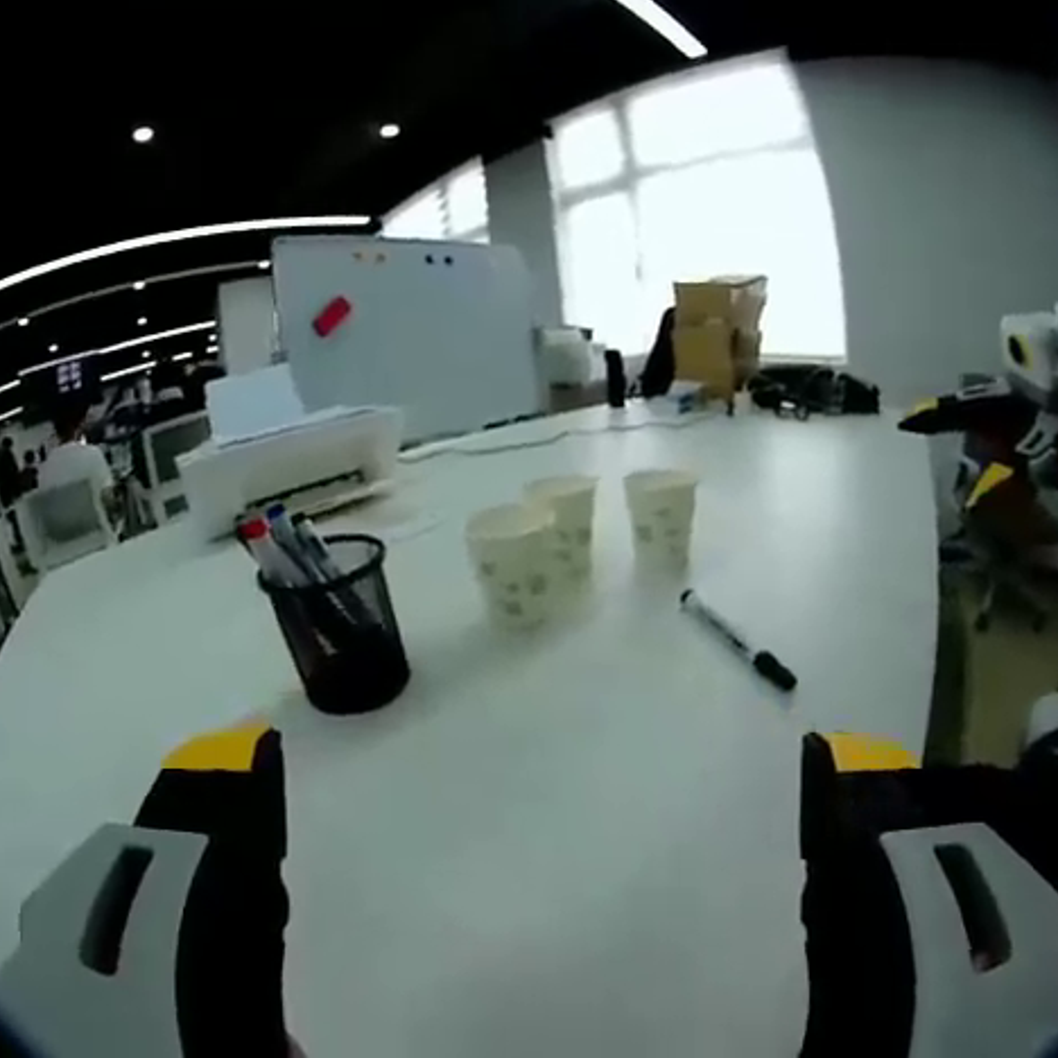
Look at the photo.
will need to grip the paper cup at <507, 536>, how wide is it
Measure in millimeters.
Answer:
58
How far away does the paper cup at <507, 536> sit from the point where this was shot, in millimeters?
Answer:
337
Measure the paper cup at <507, 536> for me, longest side. Measure in millimeters.
Answer:
97
